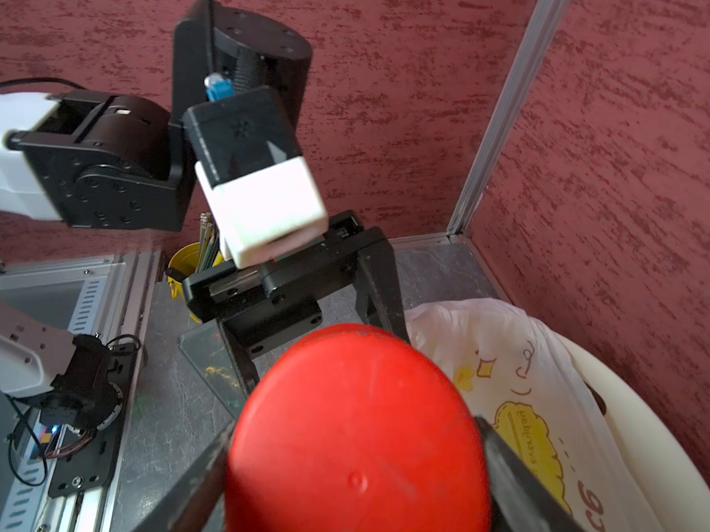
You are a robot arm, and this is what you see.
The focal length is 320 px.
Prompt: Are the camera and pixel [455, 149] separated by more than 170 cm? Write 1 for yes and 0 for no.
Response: 0

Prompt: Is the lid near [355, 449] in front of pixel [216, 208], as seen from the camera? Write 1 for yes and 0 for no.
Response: 1

